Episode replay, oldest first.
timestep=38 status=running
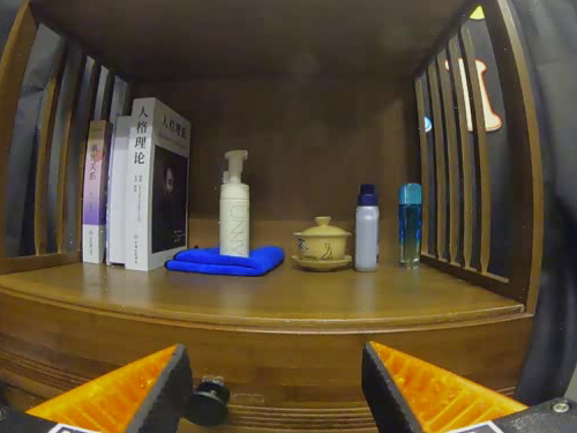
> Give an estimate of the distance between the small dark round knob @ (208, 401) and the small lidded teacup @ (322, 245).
Around 32.8 cm, point to point.
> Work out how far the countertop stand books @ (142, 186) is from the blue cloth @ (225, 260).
Straight line: 15.8 cm.
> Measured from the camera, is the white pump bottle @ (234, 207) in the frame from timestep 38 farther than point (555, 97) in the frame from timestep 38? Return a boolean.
false
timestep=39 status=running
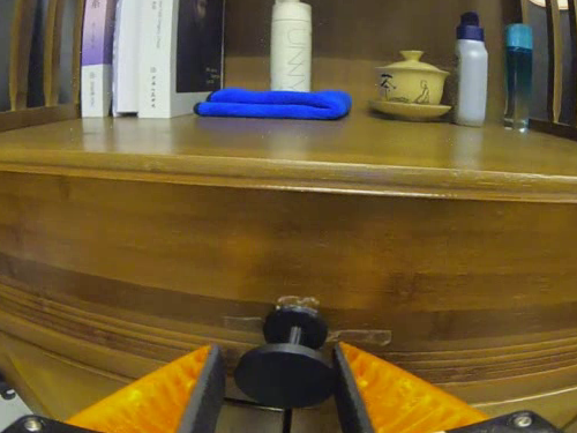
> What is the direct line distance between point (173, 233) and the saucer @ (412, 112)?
It comes to 29.0 cm.
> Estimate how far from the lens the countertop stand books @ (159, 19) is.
Estimated at 28.8 cm.
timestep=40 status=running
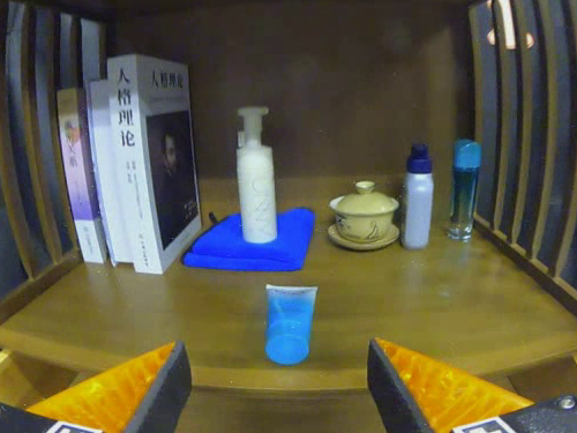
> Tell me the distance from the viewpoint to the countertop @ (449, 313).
About 30.2 cm.
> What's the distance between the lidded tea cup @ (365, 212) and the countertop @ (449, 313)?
That's roughly 17.0 cm.
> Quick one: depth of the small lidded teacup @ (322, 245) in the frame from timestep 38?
Its depth is about 52.6 cm.
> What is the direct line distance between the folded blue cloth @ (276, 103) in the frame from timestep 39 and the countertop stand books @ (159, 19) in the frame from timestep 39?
Just about 14.7 cm.
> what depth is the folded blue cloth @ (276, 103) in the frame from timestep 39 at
Somewhere near 33.4 cm.
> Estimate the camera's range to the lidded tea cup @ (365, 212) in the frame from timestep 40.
42.6 cm or so.
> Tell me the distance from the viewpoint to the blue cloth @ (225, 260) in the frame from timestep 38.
Roughly 49.3 cm from the viewpoint.
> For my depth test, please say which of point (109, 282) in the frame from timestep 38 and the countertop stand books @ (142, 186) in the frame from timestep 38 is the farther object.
The countertop stand books @ (142, 186) in the frame from timestep 38 sits farther back.
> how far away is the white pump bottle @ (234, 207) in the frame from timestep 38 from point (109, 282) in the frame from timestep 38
That's roughly 22.2 cm.
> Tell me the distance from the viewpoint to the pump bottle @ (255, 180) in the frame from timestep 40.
The camera is 43.4 cm from the pump bottle @ (255, 180) in the frame from timestep 40.
